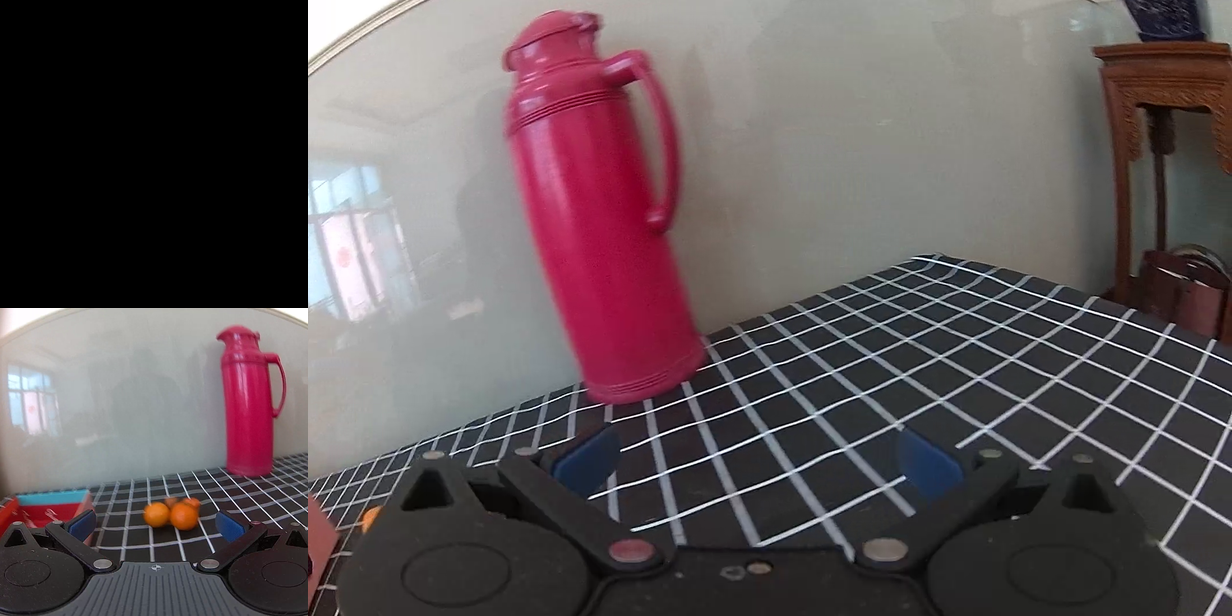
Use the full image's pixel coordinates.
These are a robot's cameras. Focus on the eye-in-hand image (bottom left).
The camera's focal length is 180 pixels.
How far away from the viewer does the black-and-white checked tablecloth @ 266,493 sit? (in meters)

0.318

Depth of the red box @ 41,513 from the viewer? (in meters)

0.292

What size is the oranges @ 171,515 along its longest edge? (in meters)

0.080

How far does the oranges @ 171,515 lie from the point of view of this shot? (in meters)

0.260

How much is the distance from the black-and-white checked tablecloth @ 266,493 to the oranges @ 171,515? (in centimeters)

21.0

